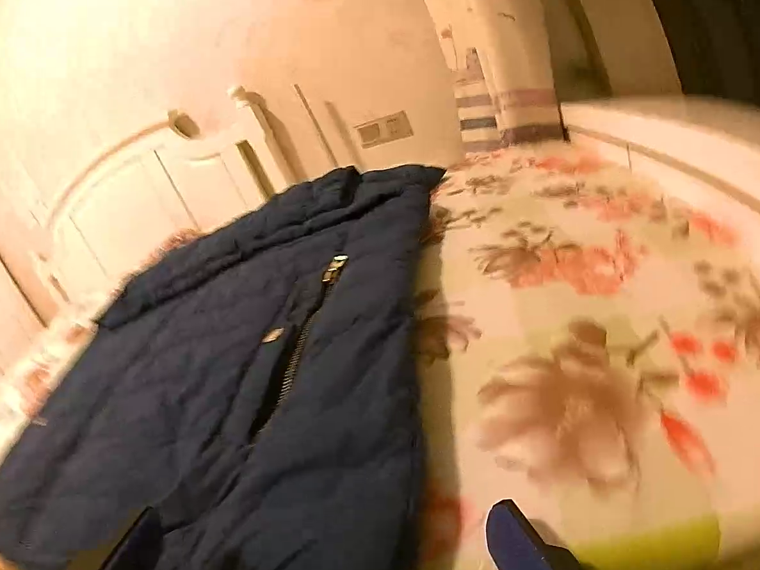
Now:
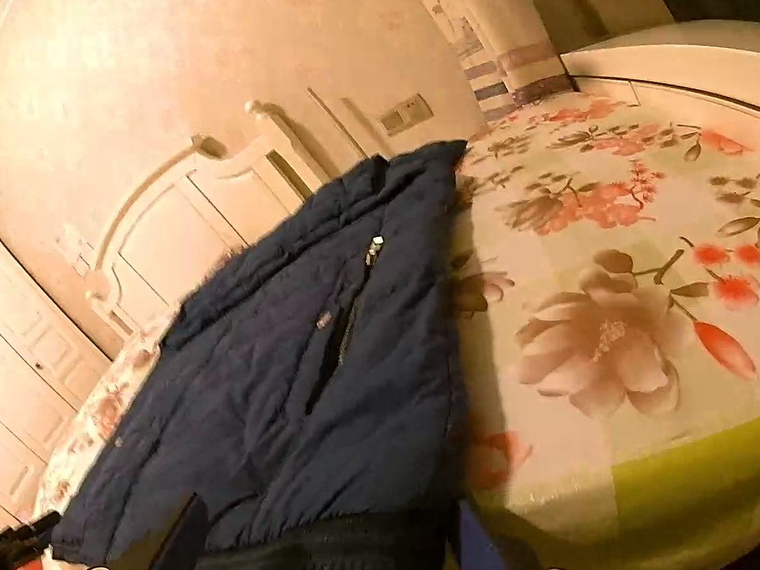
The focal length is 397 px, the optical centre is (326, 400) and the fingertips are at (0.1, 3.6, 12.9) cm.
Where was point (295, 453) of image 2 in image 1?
[239, 489]
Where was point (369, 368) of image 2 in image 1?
[324, 407]
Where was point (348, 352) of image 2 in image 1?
[297, 379]
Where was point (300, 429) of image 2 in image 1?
[242, 460]
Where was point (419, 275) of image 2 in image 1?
[387, 311]
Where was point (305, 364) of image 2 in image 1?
[249, 383]
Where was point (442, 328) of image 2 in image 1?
[407, 378]
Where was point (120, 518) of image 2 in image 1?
[37, 512]
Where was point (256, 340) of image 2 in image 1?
[198, 342]
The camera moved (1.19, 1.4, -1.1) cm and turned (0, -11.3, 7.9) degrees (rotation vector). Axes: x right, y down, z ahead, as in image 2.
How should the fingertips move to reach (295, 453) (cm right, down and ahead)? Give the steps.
In image 1: (239, 489)
Lens distortion: too large to triangulate
Estimated depth ≈ 16.8 cm
Right of the camera = (x − centre x) × depth ÷ focal length = (295 − 326) × 16.8 ÷ 397 = -1.3 cm
Down from the camera = (y − centre y) × depth ÷ focal length = (453 − 400) × 16.8 ÷ 397 = 2.2 cm
From the fingertips = (right, down, depth) − fingertips = (-1.3, 2.2, 16.8) − (0.1, 3.6, 12.9) = (-1.4, -1.4, 3.9) cm
Would the fingertips close on that exact spot? no
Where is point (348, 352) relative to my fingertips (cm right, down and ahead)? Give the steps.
In image 1: (297, 379)
Lens distortion: small
Corrected for the turn = (297, 379) rotated by (0, 11.3, -7.9) degrees = (373, 378)
Parallax in y = 378 − 352 = 26 px
Pixels from centre = 378 − 400 = -22 px
Depth = (focal length × move down − pixels from centre × move ahead) ÷ parallax = (397 × 1.4 − (-22) × (-1.1)) ÷ 26 = (555.8 − 24.2) ÷ 26 = 531.6 ÷ 26 = 20.4 cm
Right of the camera = (x − centre x) × depth ÷ focal length = (348 − 326) × 20.4 ÷ 397 = 1.1 cm
Down from the camera = (y − centre y) × depth ÷ focal length = (352 − 400) × 20.4 ÷ 397 = -2.5 cm
From the fingertips = (right, down, depth) − fingertips = (1.1, -2.5, 20.4) − (0.1, 3.6, 12.9) = (1.0, -6.1, 7.5) cm
Would the fingertips close on that exact spot? no
